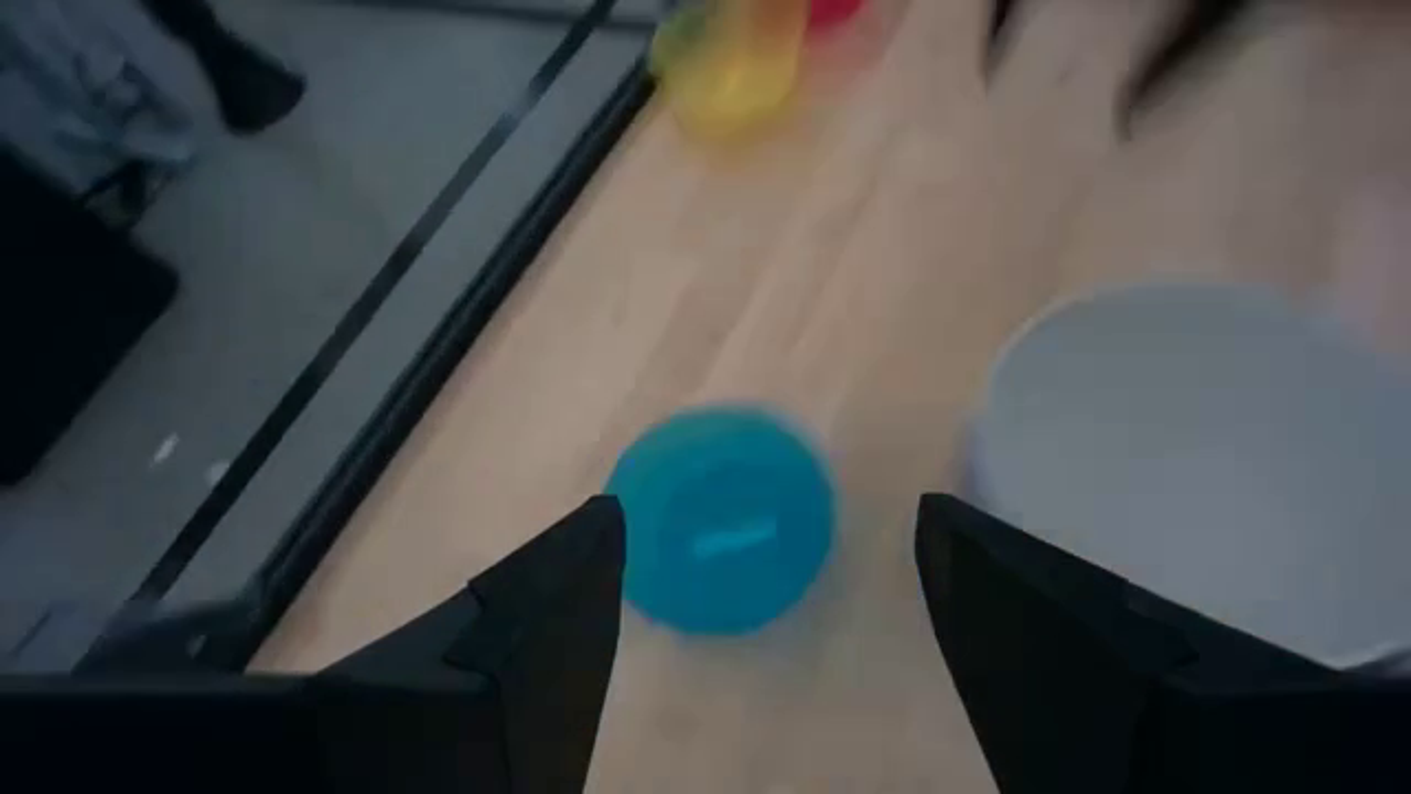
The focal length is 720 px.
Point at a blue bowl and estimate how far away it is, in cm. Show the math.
Location: (717, 481)
Edges: (705, 408), (743, 632)
Span in the image = √((743 - 705)² + (632 - 408)²) = 227 px
True span ≈ 11.7 cm
Depth = focal length × true span / span in the image = 720 × 11.7 / 227 = 37.1 cm
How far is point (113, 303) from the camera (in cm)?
162.2
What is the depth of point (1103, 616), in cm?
6.8
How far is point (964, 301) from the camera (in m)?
0.434
